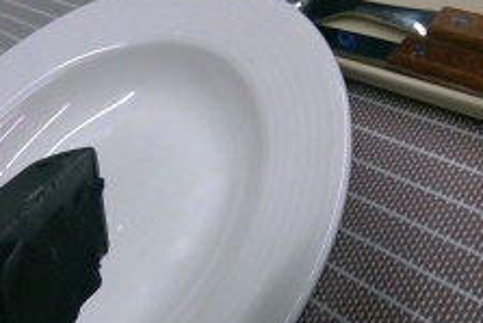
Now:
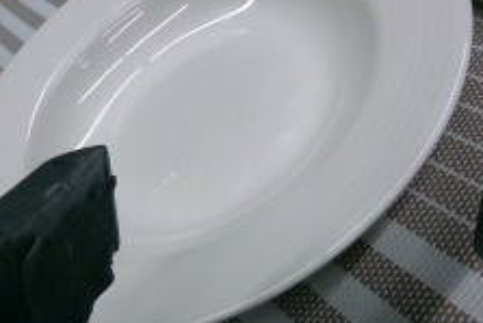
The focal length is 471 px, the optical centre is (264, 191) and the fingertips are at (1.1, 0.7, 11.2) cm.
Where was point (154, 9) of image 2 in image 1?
[37, 109]
